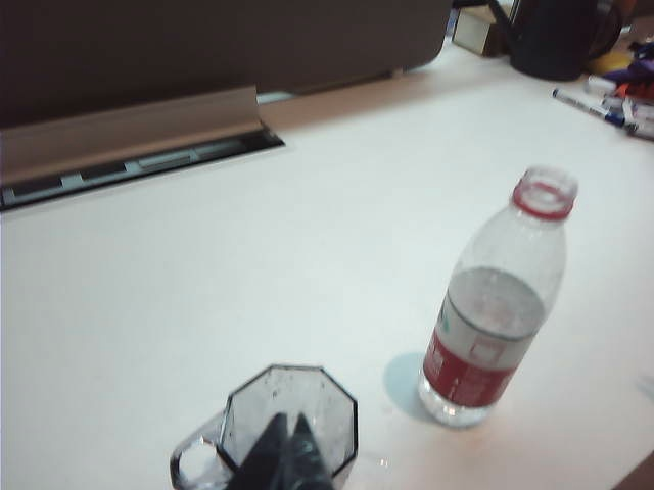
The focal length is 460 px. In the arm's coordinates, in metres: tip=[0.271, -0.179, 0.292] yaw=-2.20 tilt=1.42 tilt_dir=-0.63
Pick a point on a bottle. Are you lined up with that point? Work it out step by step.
Bottle: at (491, 328)
Where the gripper would land if it went straight down: below the picture
Offset right in the picture ≈ 0.112 m
Offset up in the picture ≈ 0.152 m
Picture right, in the arm's axes = (cos(yaw), sin(yaw)) = (cos(-2.20), sin(-2.20)) = (-0.589, -0.808)
Picture up, in the arm's axes = (-sin(yaw), cos(yaw)) = (0.808, -0.589)
Move = offset right × picture right + offset up × picture up = 0.112 × (-0.589, -0.808) + 0.152 × (0.808, -0.589) = (0.057, -0.180) m
New position = tip + move = (0.271, -0.179) + (0.057, -0.180) = (0.328, -0.359) m
Length of the move = √(0.057² + (-0.180)²) = 0.189 m
Lined up (within 0.02 m)? 0.189 ≥ 0.02, so no
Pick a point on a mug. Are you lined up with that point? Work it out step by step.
Mug: at (254, 408)
Where the gripper would land if it went straight down: below the picture
Offset right in the picture ≈ -0.036 m
Offset up in the picture ≈ 0.120 m
Picture right, in the arm's axes = (cos(yaw), sin(yaw)) = (cos(-2.20), sin(-2.20)) = (-0.589, -0.808)
Picture up, in the arm's axes = (-sin(yaw), cos(yaw)) = (0.808, -0.589)
Move = offset right × picture right + offset up × picture up = -0.036 × (-0.589, -0.808) + 0.120 × (0.808, -0.589) = (0.118, -0.042) m
New position = tip + move = (0.271, -0.179) + (0.118, -0.042) = (0.389, -0.221) m
Length of the move = √(0.118² + (-0.042)²) = 0.125 m
Lined up (within 0.02 m)? 0.125 ≥ 0.02, so no
